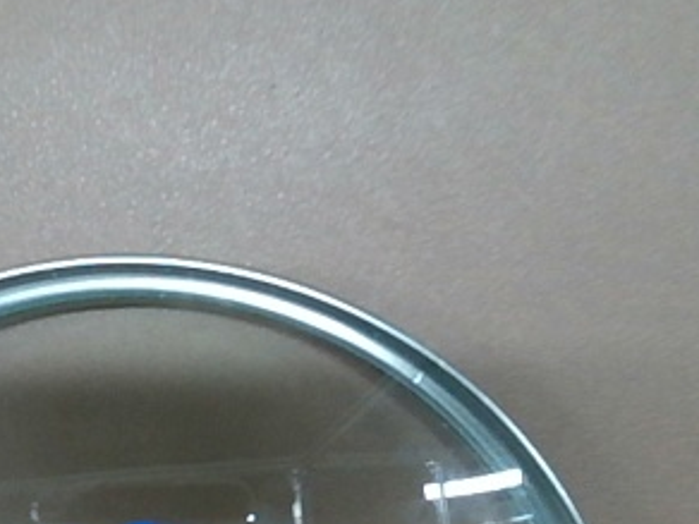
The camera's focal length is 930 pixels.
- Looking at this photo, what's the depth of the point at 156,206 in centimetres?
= 16
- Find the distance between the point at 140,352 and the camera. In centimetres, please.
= 16
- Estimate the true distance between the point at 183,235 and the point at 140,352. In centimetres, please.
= 2
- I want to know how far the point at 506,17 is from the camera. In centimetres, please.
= 17
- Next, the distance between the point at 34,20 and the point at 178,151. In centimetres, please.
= 3
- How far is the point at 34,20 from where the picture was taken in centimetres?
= 16
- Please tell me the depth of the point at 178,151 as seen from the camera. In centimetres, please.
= 16
